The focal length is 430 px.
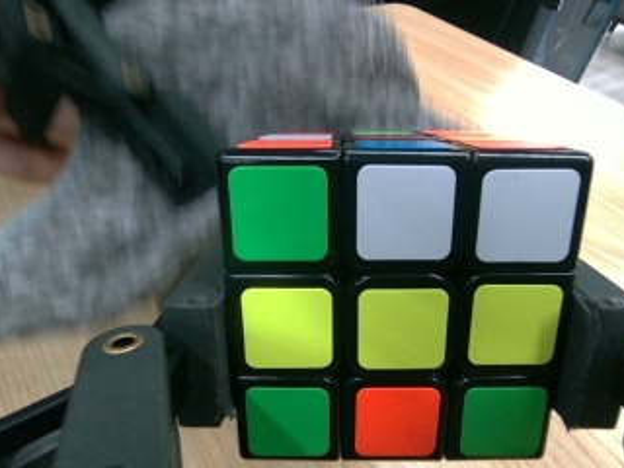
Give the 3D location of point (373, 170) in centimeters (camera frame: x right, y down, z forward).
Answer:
(1.0, -1.0, 6.7)

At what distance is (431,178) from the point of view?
0.220 feet

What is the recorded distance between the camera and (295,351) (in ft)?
0.251

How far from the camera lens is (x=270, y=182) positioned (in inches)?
2.71

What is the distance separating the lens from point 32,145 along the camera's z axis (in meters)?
0.164

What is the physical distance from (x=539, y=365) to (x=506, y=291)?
17 mm

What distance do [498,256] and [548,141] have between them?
35.0 cm

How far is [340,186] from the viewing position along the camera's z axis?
68 millimetres

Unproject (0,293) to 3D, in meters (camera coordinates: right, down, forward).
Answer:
(-0.080, 0.015, 0.115)

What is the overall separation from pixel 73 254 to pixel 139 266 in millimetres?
17

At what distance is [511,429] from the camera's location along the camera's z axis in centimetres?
7.8

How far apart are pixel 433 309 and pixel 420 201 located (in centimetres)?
1.9

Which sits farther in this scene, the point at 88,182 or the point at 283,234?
the point at 88,182

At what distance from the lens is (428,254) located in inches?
2.77

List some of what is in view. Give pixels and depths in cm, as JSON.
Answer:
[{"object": "cube", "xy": [404, 309], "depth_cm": 7.3}]

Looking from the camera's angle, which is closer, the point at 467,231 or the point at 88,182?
the point at 467,231

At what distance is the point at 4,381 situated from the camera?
0.580 ft
